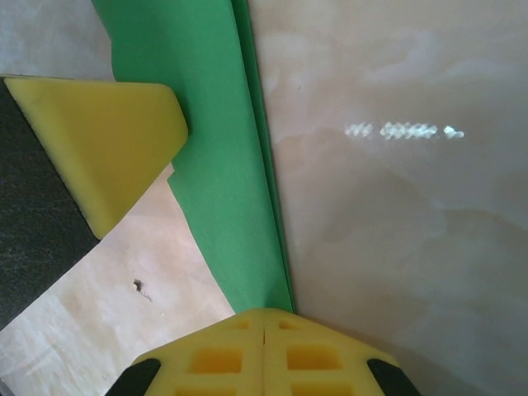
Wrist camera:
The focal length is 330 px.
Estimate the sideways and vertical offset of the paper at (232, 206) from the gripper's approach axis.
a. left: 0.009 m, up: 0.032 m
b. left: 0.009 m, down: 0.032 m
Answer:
a
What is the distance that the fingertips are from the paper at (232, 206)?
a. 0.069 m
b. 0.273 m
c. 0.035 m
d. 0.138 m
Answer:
c
